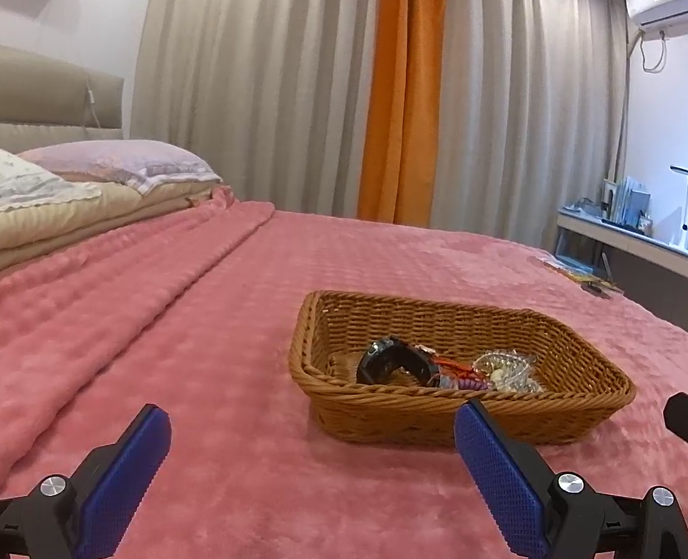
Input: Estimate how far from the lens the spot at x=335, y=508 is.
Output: 18.7 cm.
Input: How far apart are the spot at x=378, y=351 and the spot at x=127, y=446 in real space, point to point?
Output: 22.1 cm.
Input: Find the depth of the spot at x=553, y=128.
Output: 192.1 cm.
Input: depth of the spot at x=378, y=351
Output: 28.1 cm.
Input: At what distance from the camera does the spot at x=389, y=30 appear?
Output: 175.4 cm.
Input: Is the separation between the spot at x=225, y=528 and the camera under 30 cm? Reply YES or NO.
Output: YES.
